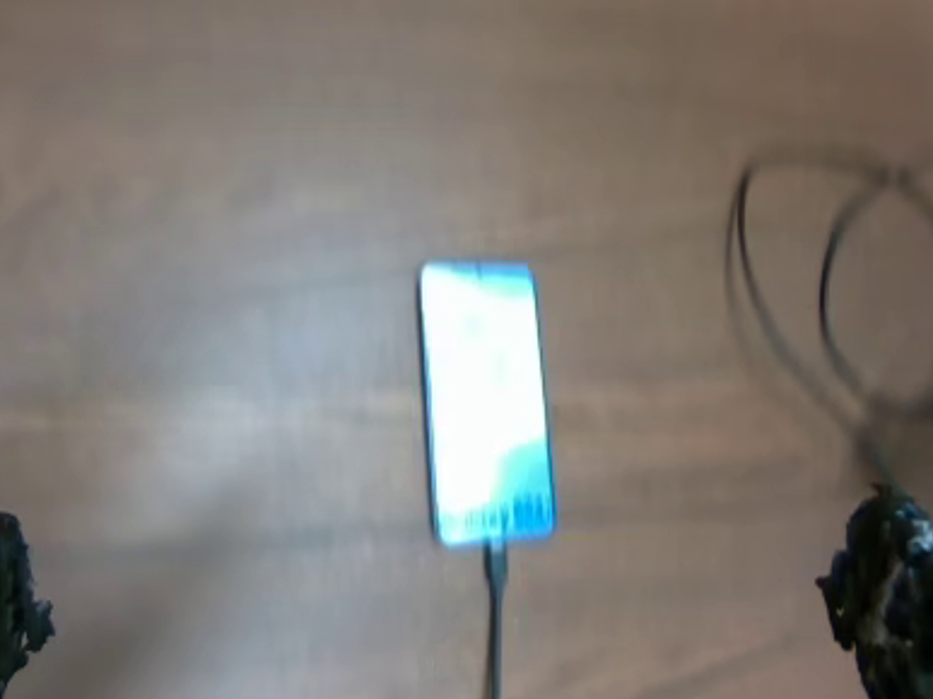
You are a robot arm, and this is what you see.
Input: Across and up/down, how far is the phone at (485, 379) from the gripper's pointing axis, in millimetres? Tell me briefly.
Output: You'd move 42 mm right and 185 mm down.
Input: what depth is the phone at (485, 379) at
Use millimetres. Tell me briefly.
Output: It's about 467 mm away.
